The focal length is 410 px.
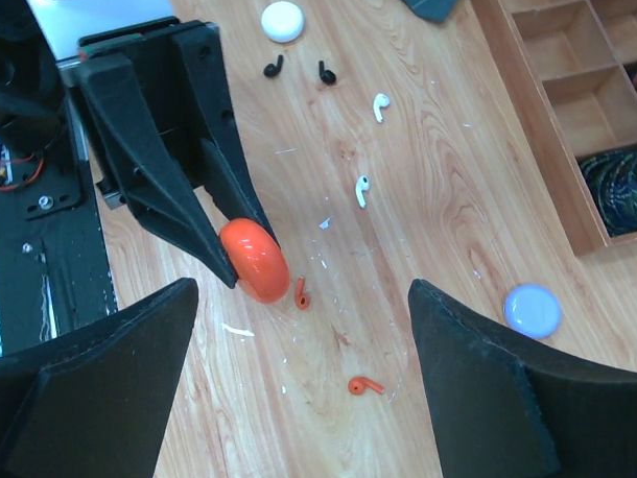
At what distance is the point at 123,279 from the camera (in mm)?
415

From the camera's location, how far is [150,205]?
222 millimetres

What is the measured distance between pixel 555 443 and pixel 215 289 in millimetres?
375

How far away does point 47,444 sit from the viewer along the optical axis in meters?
0.07

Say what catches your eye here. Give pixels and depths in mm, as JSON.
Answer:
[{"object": "lilac case", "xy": [534, 309], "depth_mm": 371}]

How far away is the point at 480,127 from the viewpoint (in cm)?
44.2

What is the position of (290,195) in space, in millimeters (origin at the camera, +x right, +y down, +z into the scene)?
(-29, -46, 431)

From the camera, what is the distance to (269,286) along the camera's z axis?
213 millimetres

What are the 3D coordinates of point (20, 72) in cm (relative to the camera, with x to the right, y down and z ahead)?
(-19.3, -10.8, 26.0)

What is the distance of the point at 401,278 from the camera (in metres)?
0.40

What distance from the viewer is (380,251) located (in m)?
0.41

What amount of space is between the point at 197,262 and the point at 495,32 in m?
0.41

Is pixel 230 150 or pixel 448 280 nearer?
pixel 230 150

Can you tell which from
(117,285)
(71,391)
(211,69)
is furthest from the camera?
(117,285)

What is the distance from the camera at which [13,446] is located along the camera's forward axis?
6.2 centimetres

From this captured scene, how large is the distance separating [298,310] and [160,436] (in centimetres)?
28.5

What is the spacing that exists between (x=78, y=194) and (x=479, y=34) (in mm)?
488

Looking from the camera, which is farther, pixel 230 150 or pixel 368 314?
pixel 368 314
